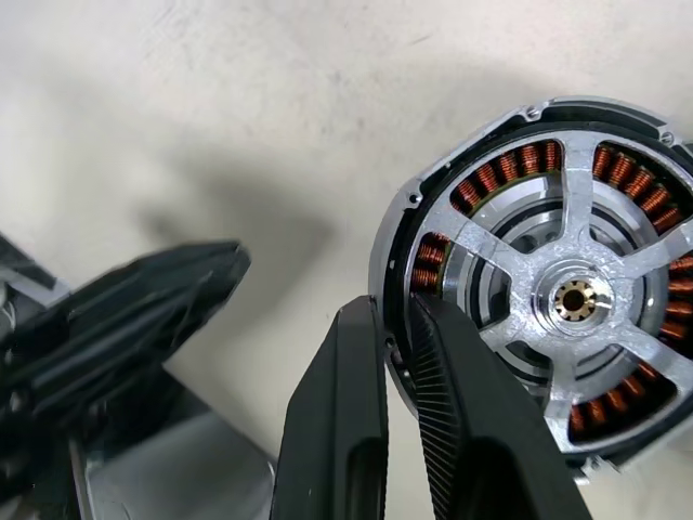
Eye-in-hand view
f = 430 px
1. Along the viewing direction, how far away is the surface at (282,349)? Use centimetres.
17.0 centimetres
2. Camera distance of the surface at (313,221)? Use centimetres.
17.6 centimetres
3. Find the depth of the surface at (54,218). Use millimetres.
226 millimetres
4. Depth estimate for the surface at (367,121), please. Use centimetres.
17.6 centimetres
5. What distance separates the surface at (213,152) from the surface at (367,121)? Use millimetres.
73 millimetres
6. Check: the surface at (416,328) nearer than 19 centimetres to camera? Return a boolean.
true
